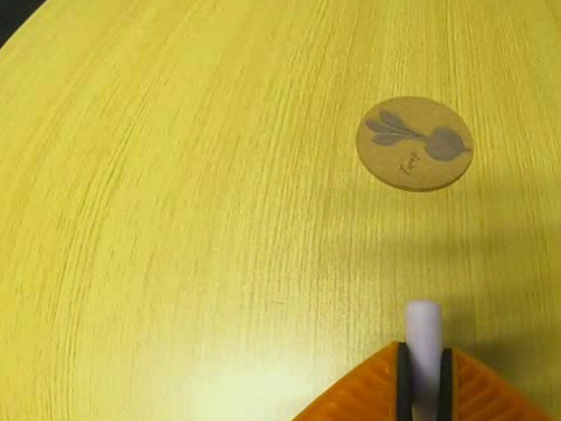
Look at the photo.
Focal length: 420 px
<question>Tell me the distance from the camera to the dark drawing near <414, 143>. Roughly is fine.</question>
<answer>Around 0.27 metres</answer>
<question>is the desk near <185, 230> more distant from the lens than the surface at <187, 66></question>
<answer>No</answer>
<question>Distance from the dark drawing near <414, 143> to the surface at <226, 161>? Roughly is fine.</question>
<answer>Around 0.13 metres</answer>
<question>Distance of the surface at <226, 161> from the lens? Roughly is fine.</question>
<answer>Around 0.28 metres</answer>
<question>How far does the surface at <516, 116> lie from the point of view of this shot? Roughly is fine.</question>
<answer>Around 0.27 metres</answer>
